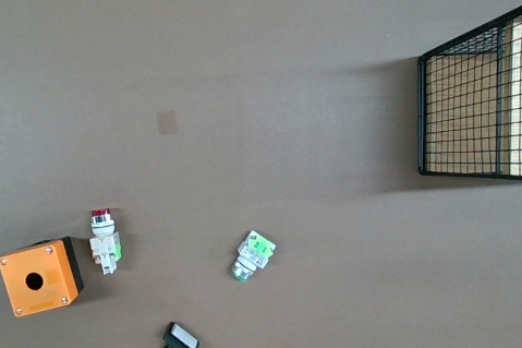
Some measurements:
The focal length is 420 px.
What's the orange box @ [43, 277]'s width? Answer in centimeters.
9.1cm
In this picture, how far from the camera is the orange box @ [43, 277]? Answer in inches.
20.1in
